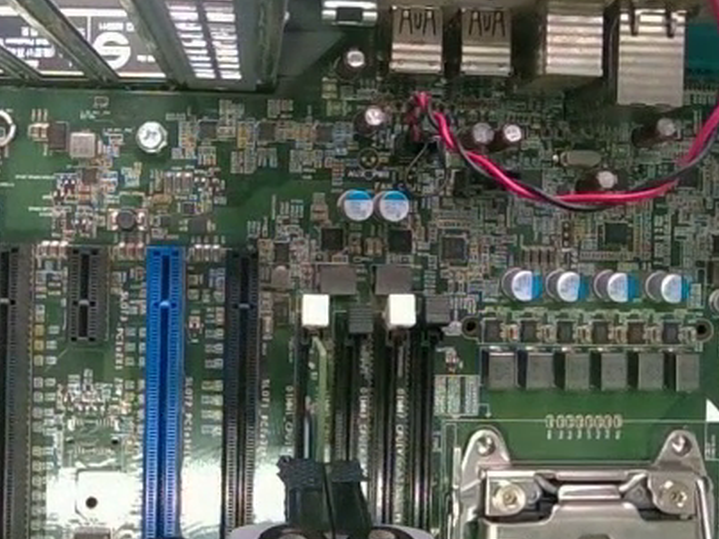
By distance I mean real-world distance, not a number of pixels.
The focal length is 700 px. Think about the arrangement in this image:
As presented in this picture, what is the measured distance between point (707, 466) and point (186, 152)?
171 mm

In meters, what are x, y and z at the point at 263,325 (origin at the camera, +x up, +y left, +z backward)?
(-0.015, 0.026, -0.191)

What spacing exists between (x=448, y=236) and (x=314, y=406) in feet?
0.194

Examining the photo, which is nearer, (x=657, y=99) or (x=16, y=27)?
(x=16, y=27)

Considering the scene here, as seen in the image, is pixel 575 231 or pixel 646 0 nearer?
pixel 646 0

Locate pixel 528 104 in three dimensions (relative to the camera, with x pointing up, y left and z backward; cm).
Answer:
(4.6, -4.7, -19.9)

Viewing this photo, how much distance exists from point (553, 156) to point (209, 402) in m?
0.117

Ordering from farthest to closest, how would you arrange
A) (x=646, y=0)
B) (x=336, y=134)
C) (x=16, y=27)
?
(x=336, y=134) > (x=646, y=0) > (x=16, y=27)

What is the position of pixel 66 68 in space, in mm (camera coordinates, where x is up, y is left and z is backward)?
(50, 73, -167)

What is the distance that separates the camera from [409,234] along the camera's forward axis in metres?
0.196

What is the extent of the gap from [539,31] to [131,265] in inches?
4.76

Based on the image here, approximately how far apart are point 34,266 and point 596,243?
0.155 meters

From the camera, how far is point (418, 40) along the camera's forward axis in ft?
0.581

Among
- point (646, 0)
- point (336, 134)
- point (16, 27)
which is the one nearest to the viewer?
point (16, 27)

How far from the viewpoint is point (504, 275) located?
0.201 meters

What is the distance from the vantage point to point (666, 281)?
200mm

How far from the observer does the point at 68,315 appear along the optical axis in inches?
6.93

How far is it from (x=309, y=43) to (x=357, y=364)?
0.088m

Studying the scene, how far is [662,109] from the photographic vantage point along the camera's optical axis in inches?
7.09

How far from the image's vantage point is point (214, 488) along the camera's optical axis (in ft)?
0.630

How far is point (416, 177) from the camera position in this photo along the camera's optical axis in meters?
0.196

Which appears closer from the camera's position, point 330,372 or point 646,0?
point 646,0

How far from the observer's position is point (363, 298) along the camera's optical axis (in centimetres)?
19.4
